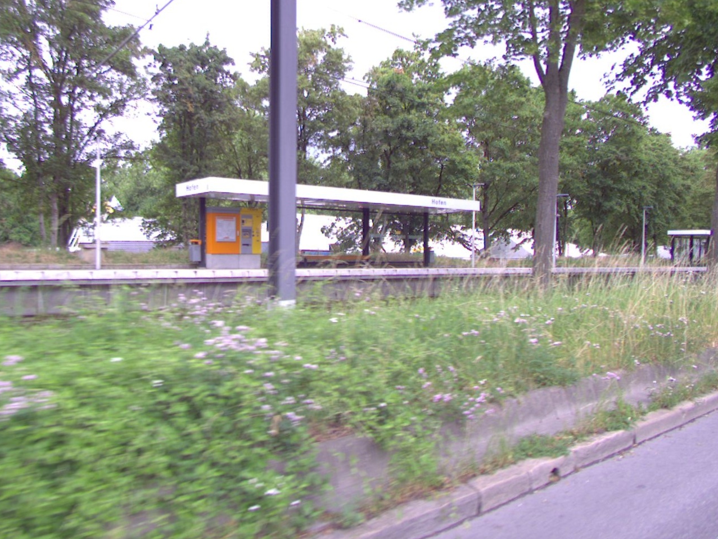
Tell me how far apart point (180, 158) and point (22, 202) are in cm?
637

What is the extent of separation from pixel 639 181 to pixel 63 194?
36.9m

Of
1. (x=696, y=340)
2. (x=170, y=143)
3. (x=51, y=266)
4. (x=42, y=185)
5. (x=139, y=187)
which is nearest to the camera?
(x=696, y=340)

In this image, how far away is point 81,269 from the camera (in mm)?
13899

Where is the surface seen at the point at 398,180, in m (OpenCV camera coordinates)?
(1.85, -4.15, 27.41)

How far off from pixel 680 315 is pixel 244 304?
5.32 meters

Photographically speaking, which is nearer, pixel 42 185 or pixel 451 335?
pixel 451 335

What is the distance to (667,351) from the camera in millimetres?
6907

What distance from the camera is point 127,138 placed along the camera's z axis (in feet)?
73.8

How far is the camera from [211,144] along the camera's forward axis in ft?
79.3

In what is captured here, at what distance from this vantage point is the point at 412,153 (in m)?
27.4

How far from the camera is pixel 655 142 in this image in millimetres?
46816

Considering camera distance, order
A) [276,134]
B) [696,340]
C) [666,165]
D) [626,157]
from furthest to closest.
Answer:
[666,165]
[626,157]
[696,340]
[276,134]

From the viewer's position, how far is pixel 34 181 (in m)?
18.4

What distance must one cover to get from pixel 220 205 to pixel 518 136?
2320cm

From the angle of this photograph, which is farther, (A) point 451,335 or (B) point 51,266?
(B) point 51,266

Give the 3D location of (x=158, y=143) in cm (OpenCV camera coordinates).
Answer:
(-783, -473, 2093)

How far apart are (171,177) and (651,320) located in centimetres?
2171

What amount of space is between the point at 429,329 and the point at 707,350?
4358 millimetres

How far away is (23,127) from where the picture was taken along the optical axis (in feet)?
56.6

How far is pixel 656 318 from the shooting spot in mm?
7570

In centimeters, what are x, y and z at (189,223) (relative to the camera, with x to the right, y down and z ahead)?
(-675, -175, 2145)

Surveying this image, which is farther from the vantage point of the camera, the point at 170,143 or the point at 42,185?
the point at 170,143
